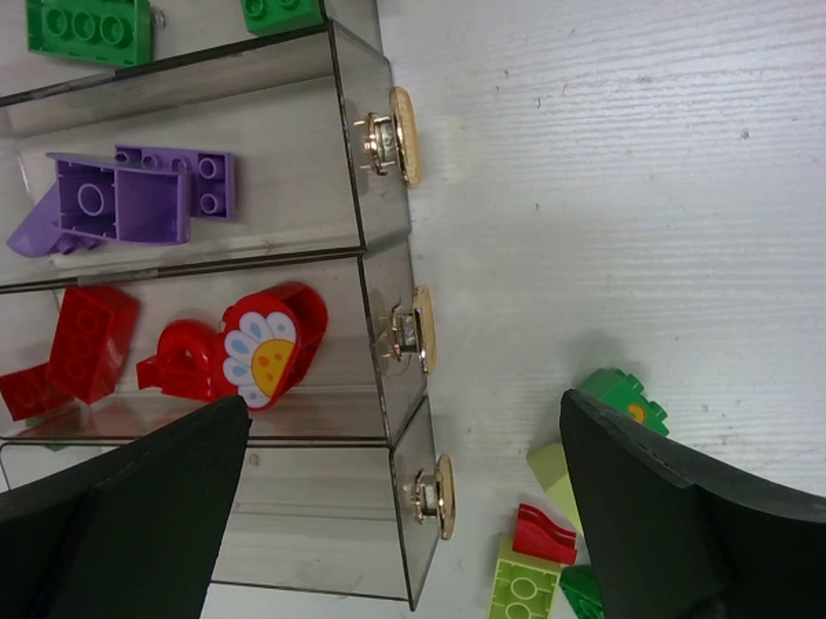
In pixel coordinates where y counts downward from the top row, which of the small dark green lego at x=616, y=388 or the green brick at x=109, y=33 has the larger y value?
the small dark green lego
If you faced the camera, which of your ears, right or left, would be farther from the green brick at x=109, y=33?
left
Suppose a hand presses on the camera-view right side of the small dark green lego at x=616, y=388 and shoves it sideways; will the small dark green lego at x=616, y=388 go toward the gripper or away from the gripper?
toward the gripper
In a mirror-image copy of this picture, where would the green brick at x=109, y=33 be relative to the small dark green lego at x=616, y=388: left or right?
right
